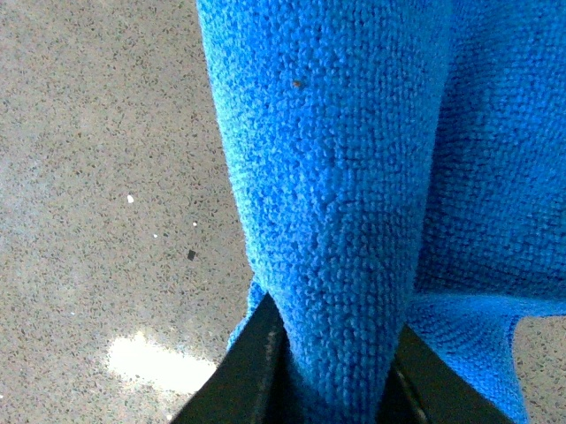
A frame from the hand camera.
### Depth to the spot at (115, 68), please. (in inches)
Around 11.3 inches.

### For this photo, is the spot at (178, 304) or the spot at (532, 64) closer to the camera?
The spot at (532, 64).

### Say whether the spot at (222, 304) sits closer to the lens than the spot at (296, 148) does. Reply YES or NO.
NO.

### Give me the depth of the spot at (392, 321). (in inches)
Around 2.5 inches.

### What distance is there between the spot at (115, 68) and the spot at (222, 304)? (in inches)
Around 8.3 inches.

